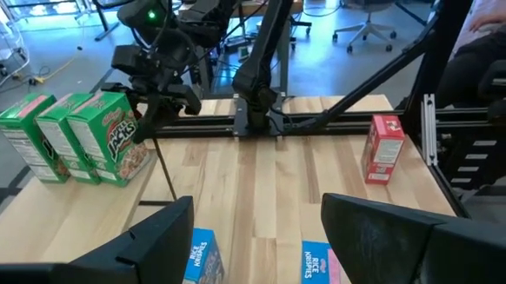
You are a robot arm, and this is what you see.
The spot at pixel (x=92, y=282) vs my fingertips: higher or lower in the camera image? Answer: lower
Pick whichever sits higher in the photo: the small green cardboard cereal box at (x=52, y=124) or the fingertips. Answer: the small green cardboard cereal box at (x=52, y=124)
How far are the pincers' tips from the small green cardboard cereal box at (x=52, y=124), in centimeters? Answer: 35.0 centimeters
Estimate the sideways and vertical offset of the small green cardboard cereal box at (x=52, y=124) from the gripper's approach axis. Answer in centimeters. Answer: left: 23.9 centimeters / down: 2.5 centimeters
